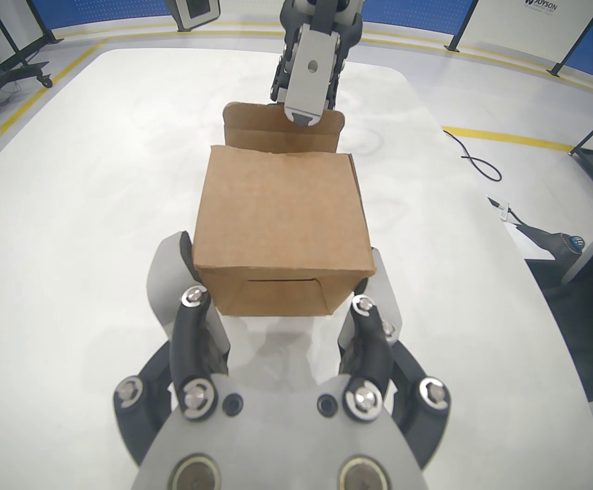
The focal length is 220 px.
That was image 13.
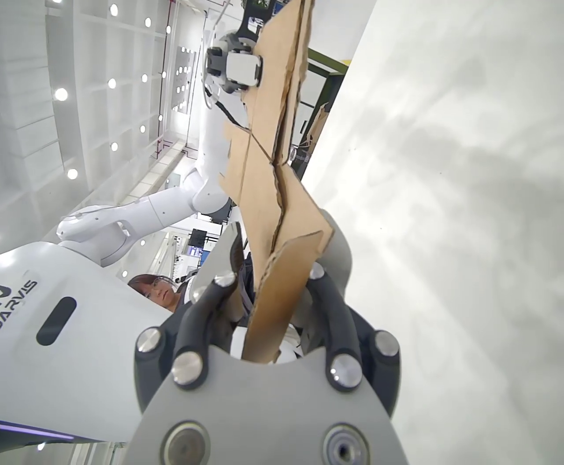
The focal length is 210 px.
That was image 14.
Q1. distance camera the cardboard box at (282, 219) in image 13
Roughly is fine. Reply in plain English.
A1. Estimated at 4 inches.

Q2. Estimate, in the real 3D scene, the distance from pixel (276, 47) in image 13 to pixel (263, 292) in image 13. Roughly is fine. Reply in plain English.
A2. They're about 102 inches apart.

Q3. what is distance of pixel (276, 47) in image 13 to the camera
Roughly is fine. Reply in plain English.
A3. It's about 76 inches away.

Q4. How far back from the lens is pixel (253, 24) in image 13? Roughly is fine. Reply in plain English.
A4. Approximately 83 inches.

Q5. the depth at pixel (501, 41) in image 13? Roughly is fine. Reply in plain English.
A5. Somewhere near 84 inches.

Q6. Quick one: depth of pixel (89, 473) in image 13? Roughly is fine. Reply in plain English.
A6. 4 inches, roughly.

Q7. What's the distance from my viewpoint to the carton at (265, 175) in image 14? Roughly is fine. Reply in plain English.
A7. About 5 inches.

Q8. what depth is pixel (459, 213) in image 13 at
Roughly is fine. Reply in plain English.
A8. Close to 9 inches.

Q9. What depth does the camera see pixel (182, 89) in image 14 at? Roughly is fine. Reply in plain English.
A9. Somewhere near 242 inches.

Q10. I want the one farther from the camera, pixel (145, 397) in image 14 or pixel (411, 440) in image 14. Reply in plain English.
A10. It's pixel (411, 440) in image 14.

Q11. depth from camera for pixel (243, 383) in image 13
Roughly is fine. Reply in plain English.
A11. Approximately 6 inches.

